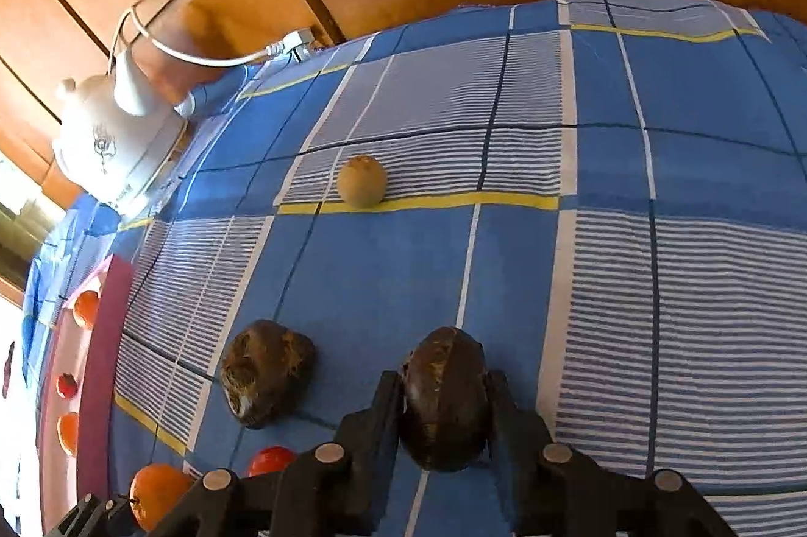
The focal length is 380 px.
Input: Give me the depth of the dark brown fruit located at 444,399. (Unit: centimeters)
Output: 9.3
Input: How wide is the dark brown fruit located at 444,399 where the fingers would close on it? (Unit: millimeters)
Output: 23
